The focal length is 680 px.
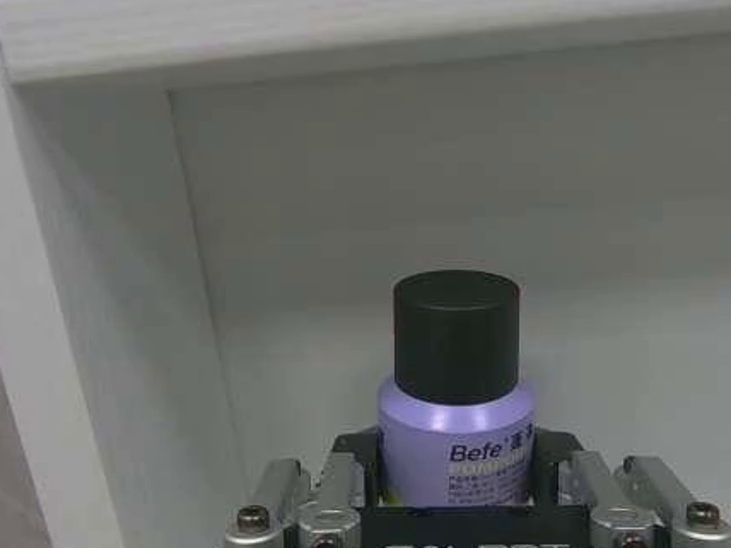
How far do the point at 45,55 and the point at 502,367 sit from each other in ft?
0.42

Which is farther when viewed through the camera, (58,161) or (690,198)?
(690,198)

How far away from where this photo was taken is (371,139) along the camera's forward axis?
0.23 meters

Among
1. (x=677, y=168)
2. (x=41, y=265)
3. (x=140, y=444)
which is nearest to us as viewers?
(x=41, y=265)

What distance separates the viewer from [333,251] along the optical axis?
238mm

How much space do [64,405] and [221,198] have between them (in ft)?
0.34

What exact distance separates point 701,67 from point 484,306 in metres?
0.12

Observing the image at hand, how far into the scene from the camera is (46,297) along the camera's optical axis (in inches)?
5.63

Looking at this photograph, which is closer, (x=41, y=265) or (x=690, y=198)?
(x=41, y=265)

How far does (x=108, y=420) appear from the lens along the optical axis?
0.16 meters

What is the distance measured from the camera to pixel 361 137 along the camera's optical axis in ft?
0.75

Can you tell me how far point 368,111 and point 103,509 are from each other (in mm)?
141

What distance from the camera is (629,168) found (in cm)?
22.4

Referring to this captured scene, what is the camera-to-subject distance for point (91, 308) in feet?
0.51

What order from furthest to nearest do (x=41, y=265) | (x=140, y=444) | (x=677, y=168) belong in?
(x=677, y=168)
(x=140, y=444)
(x=41, y=265)

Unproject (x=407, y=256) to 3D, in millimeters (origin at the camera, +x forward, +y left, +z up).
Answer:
(237, -15, 6)

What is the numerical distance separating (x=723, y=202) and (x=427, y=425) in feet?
0.44

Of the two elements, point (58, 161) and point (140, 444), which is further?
point (140, 444)

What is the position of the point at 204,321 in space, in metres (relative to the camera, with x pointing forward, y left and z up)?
(0.227, 0.053, -0.016)

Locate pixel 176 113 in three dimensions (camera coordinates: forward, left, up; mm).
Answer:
(227, 61, 52)

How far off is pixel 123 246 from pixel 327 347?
9.2cm

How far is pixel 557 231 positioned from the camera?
0.23m

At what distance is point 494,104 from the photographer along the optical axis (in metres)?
0.22
